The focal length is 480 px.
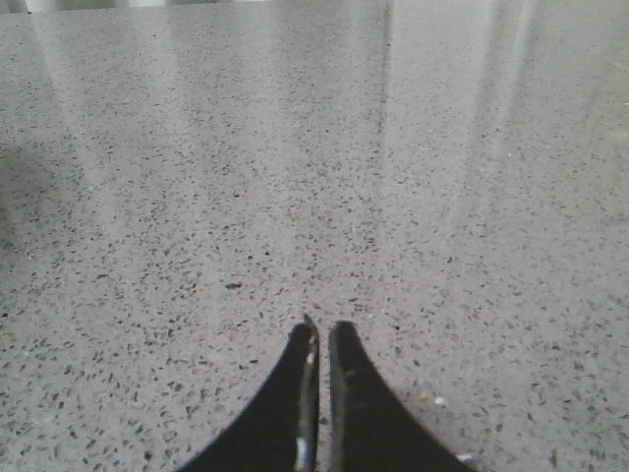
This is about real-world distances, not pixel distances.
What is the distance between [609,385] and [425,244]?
3.35 inches

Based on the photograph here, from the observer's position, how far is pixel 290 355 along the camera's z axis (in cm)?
9.5

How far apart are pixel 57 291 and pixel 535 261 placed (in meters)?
0.194

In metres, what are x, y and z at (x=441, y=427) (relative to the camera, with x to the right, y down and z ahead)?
(0.036, 0.059, 0.143)

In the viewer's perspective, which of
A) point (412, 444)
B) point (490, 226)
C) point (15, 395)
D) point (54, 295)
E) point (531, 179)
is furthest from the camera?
point (531, 179)

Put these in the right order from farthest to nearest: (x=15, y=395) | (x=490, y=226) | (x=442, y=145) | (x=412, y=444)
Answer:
(x=442, y=145)
(x=490, y=226)
(x=15, y=395)
(x=412, y=444)

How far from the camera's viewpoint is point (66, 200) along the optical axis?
0.806ft

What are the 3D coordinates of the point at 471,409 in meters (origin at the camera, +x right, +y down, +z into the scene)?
(0.046, 0.056, 0.147)

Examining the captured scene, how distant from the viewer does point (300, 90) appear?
36.0cm

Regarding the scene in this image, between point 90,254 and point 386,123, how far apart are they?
192mm

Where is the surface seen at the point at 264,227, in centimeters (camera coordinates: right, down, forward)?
(-2.5, 0.1, 22.4)

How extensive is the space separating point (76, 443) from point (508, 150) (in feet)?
0.822

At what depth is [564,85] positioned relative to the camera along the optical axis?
1.173 ft

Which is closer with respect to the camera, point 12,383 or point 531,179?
point 12,383

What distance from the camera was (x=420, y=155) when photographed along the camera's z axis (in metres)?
0.277

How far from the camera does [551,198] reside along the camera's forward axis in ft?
0.783

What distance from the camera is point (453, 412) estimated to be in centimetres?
14.6

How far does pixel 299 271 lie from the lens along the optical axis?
19.8 cm

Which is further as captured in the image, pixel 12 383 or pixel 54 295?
pixel 54 295

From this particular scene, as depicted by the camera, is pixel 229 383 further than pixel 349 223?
No

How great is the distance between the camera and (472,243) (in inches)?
8.32

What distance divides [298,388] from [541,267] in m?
0.148

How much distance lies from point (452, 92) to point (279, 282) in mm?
228
